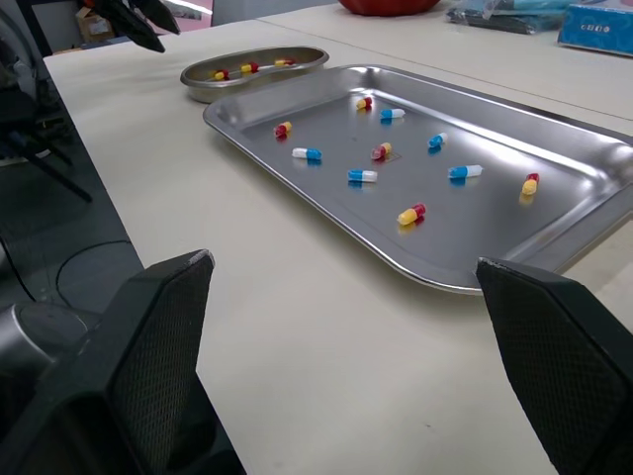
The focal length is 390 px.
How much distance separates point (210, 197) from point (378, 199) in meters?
0.121

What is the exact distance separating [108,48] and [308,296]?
0.697 meters

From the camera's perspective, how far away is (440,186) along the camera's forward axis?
0.897 feet

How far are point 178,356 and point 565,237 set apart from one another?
0.186 metres

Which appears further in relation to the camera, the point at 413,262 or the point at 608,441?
the point at 413,262

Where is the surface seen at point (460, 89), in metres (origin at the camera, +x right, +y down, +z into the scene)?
(0.130, -0.136, 0.348)

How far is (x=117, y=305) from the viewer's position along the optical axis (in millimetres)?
67

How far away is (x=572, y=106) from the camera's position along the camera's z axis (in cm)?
37.0

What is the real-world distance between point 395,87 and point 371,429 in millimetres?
356

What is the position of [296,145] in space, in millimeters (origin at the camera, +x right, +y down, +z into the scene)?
(-18, -81, 336)

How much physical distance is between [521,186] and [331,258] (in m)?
0.149

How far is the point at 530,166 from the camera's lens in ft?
0.937

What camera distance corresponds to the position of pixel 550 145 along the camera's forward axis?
29.4 cm

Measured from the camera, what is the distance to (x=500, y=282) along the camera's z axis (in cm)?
9.2

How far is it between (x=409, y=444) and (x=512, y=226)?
15.3 centimetres

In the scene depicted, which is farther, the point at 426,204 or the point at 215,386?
the point at 426,204

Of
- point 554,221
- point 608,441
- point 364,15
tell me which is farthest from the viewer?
point 364,15

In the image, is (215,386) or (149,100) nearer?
(215,386)

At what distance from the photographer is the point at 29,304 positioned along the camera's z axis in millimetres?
361

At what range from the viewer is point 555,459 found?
2.80 inches

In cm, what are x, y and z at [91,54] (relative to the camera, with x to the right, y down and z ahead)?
(-38.4, -31.3, 65.0)

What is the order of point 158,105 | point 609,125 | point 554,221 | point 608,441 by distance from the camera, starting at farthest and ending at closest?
point 158,105 > point 609,125 > point 554,221 > point 608,441

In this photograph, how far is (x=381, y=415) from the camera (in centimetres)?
15.1
